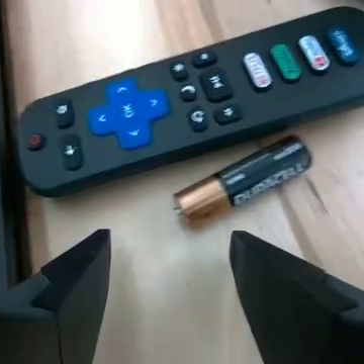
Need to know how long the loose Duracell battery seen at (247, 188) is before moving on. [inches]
1.9 in
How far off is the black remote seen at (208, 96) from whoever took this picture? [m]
0.113 m
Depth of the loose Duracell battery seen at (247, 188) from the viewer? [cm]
10.9 cm
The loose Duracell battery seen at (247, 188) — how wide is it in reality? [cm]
1.3 cm
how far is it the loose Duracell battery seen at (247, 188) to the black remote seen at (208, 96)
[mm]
34 mm
